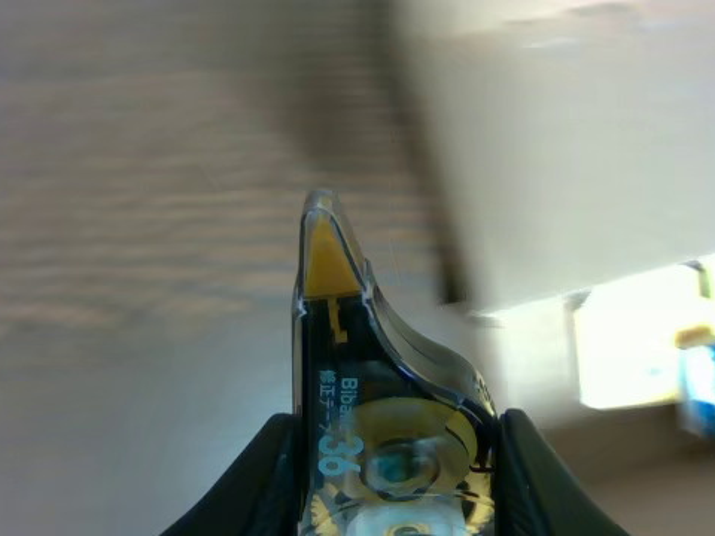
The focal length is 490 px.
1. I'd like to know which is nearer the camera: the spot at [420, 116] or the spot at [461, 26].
the spot at [461, 26]
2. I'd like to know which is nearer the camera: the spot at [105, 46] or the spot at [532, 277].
the spot at [532, 277]
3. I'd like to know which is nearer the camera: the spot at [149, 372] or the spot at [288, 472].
the spot at [288, 472]
